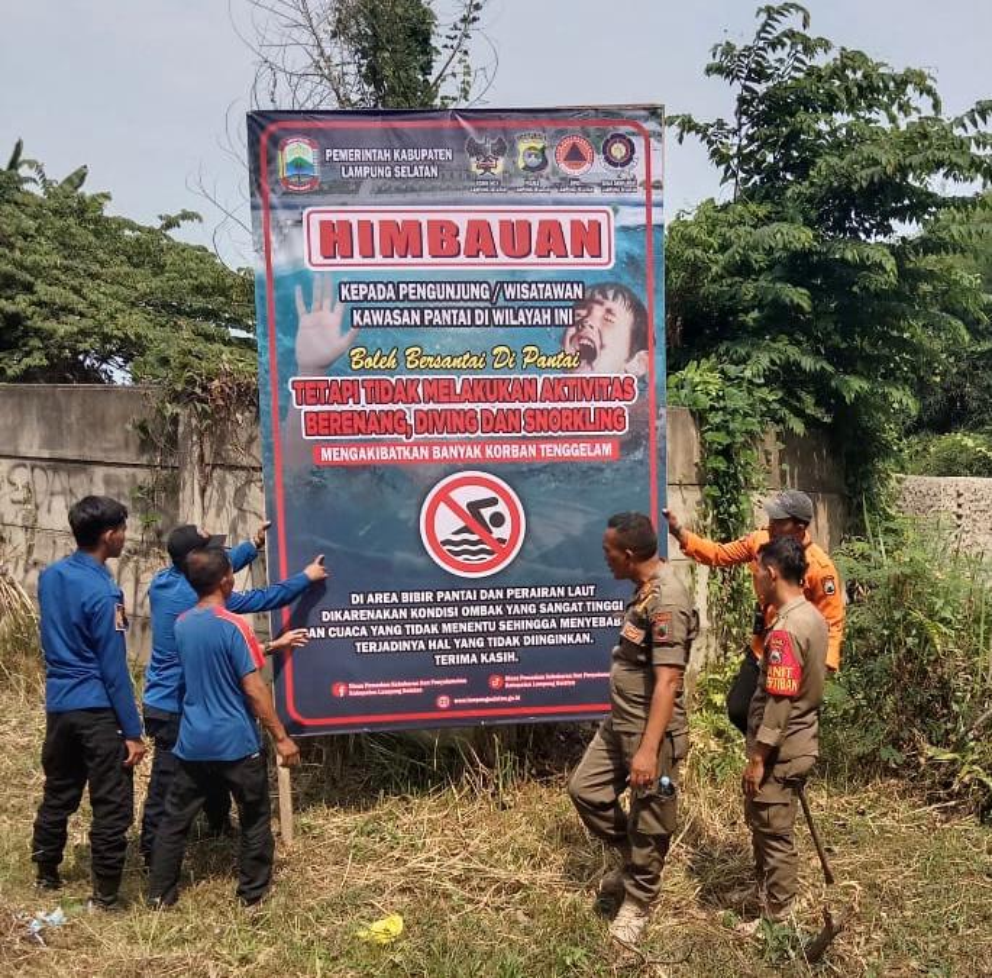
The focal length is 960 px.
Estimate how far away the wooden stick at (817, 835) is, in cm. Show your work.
Edge pixels: (800, 787), (831, 885)
True size ~ 36.9 cm
Size in pixels = sqrt((831 - 800)**2 + (885 - 787)**2) = 103 px
Distance = focal length * true size / size in pixels = 960 * 36.9 / 103 = 343.9 cm
